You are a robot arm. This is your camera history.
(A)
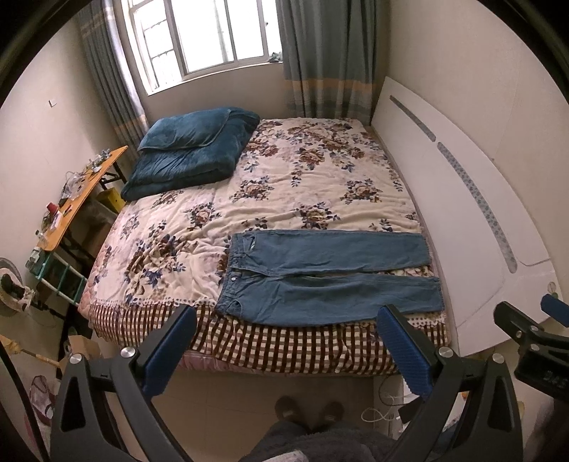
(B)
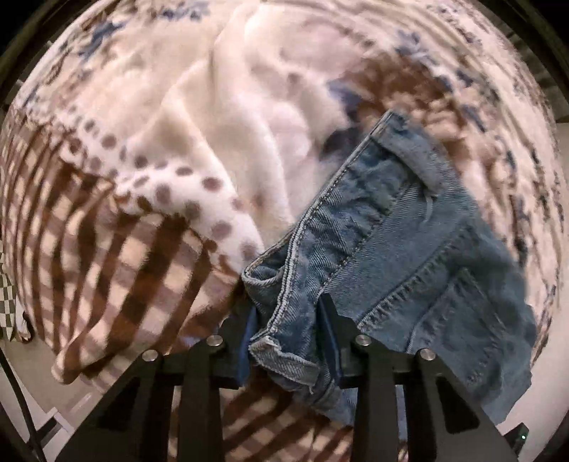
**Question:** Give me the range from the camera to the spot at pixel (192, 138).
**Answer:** ~10.9 cm.

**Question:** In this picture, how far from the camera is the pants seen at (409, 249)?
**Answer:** ~11.8 cm.

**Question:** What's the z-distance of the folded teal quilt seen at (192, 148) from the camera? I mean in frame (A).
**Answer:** ~121.1 cm.

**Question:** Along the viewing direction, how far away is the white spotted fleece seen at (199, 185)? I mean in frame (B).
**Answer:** ~10.6 cm.

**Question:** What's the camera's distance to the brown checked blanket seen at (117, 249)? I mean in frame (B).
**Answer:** ~9.6 cm.

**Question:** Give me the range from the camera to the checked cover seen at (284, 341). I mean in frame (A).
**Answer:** ~63.8 cm.

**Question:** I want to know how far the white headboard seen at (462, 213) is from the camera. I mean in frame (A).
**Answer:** ~65.7 cm.

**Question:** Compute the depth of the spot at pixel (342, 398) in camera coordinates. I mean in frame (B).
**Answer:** ~9.7 cm.

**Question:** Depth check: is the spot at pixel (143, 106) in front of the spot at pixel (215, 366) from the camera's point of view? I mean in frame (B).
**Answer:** No.

